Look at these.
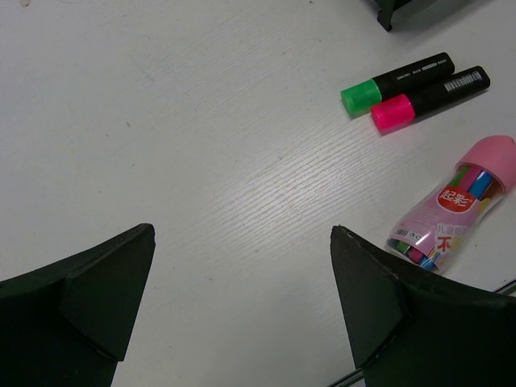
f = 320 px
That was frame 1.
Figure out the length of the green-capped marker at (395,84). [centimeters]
roughly 10.7 cm
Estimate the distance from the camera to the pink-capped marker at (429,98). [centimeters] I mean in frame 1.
roughly 29.0 cm
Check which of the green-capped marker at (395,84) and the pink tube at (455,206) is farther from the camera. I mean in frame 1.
the green-capped marker
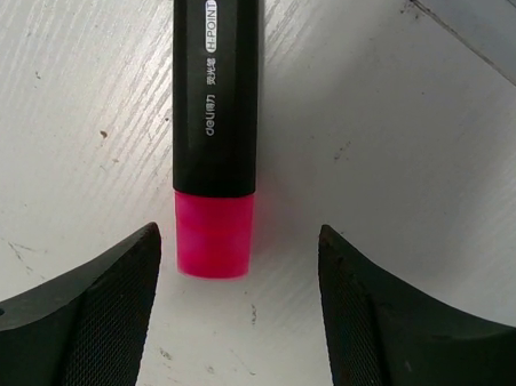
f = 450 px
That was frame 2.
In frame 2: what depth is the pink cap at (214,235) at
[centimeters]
roughly 15.0 cm
